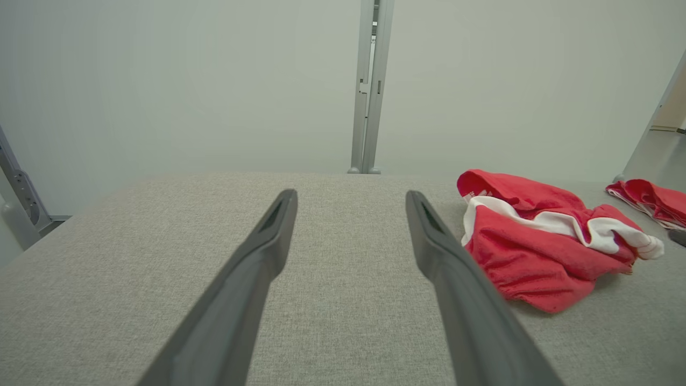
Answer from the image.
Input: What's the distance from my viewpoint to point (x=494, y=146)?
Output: Approximately 83.5 cm.
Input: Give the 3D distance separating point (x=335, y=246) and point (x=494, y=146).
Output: Approximately 75.5 cm.
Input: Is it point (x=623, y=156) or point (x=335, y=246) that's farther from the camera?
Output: Point (x=623, y=156).
